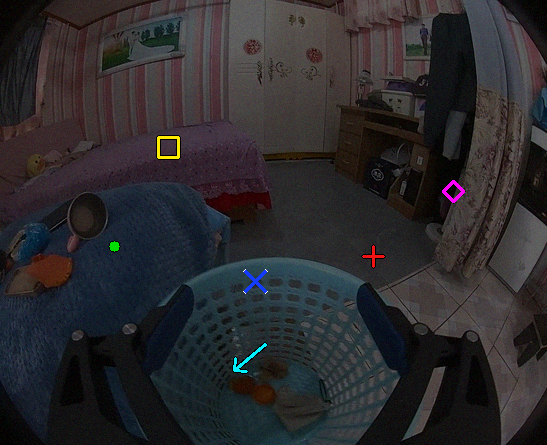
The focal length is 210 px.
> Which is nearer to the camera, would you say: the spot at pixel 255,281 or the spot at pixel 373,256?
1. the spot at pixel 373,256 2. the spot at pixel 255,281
2. the spot at pixel 255,281
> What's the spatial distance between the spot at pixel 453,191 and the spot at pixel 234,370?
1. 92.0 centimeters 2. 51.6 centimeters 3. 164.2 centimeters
3. 164.2 centimeters
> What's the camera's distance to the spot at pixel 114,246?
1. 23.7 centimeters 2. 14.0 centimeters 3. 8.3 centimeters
1. 23.7 centimeters
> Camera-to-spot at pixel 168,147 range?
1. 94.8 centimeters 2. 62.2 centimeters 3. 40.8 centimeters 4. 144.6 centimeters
1. 94.8 centimeters
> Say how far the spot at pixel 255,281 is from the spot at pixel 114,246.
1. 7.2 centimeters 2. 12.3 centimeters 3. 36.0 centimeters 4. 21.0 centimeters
4. 21.0 centimeters
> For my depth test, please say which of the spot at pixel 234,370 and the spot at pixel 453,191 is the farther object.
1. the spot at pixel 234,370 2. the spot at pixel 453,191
2. the spot at pixel 453,191
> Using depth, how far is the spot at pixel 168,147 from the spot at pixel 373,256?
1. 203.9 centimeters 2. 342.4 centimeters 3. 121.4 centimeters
3. 121.4 centimeters
